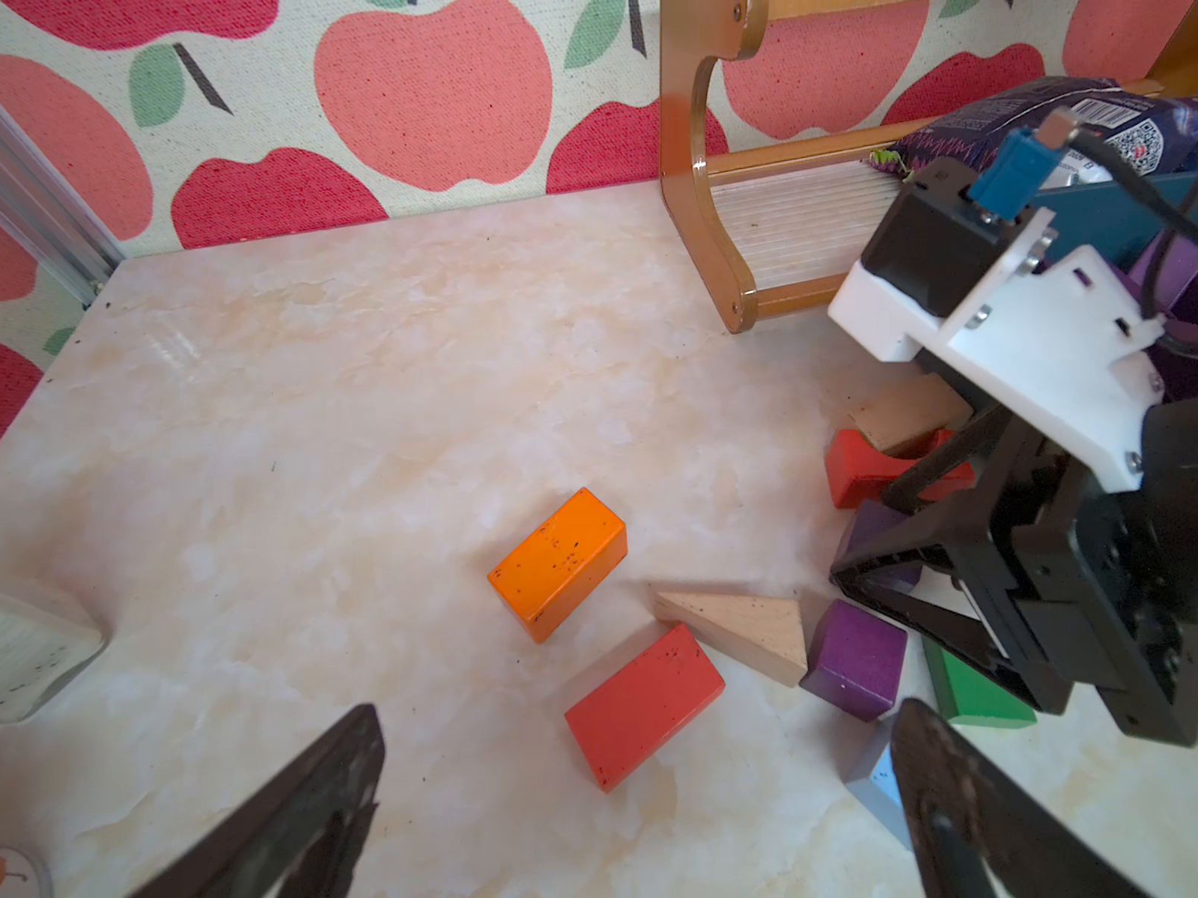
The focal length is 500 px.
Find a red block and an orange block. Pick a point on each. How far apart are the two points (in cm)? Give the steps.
Red block: pixel (642, 706), depth ≈ 19.7 cm
Orange block: pixel (552, 572), depth ≈ 21.7 cm
Gap across the image ≈ 5.9 cm
Depth gap = 21.7 - 19.7 = 2.0 cm
Total distance = √(gap across the image² + depth gap²) = √(5.9² + 2.0²) = 6.2 cm
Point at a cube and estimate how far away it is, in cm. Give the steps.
Position in the image: (856, 652)
Edges: (836, 705), (879, 619)
Apparent span = √((879 - 836)² + (705 - 619)²) = 96 px
Actual span ≈ 3.6 cm
Distance = focal length × actual span / apparent span = 500 × 3.6 / 96 = 18.8 cm
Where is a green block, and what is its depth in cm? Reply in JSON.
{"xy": [976, 703], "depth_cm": 19.3}
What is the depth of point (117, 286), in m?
0.403
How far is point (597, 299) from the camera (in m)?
0.368
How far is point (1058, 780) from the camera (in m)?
0.192
